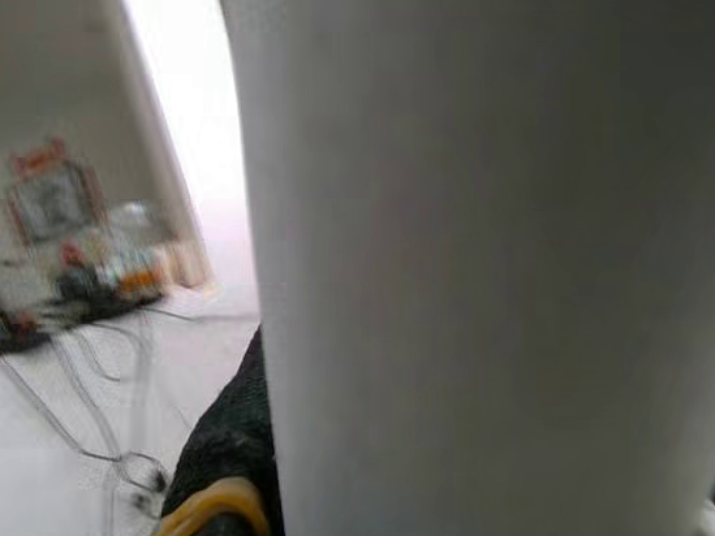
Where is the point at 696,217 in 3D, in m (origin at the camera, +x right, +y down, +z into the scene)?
(0.026, -0.004, 0.039)

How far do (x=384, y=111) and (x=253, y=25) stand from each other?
0.01 m

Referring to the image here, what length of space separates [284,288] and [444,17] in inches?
1.10

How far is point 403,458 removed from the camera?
5.1 cm

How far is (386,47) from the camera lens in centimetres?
3.8

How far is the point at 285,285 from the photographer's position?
0.05 metres

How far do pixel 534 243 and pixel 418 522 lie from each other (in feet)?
0.10

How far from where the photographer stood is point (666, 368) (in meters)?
0.04

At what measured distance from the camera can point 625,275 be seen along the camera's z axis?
4.0cm

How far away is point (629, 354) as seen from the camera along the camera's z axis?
0.141 feet

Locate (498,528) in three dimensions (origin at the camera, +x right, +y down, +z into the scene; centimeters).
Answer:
(1.4, 2.6, 5.2)

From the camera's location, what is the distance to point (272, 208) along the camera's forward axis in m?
0.05

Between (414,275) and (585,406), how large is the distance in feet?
0.06

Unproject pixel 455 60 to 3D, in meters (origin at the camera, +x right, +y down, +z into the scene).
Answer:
(0.007, -0.015, 0.037)

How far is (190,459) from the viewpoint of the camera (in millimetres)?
67

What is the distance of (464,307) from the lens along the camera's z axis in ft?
0.14
